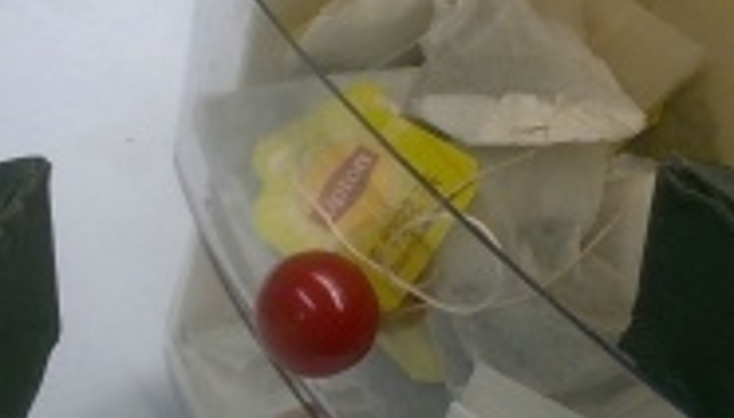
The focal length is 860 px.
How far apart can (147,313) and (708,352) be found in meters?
0.211

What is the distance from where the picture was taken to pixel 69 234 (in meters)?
0.283

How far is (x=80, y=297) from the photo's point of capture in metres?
0.268

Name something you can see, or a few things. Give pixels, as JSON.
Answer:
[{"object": "red knob", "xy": [317, 313]}]

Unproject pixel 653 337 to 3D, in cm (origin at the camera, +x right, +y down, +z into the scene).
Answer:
(3.0, 1.3, 9.7)

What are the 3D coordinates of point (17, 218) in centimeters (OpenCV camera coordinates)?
(-3.4, 0.1, 7.9)

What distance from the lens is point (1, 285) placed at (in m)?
0.076

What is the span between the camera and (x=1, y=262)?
76mm

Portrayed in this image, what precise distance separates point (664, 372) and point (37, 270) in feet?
0.216

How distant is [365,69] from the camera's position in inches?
7.08

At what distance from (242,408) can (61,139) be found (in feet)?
0.484

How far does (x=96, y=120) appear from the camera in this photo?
12.68 inches

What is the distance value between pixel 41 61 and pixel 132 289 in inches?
4.68

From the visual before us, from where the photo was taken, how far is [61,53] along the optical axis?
34.1 cm

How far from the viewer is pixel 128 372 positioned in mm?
256
